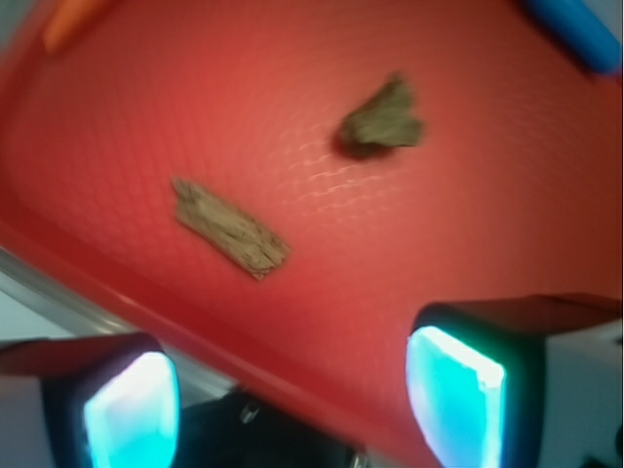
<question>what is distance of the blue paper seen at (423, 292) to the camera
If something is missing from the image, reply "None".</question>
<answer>None</answer>
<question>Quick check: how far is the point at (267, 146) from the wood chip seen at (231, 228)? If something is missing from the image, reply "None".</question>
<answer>2.1 in.</answer>
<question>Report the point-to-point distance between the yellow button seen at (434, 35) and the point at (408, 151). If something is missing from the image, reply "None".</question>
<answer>None</answer>
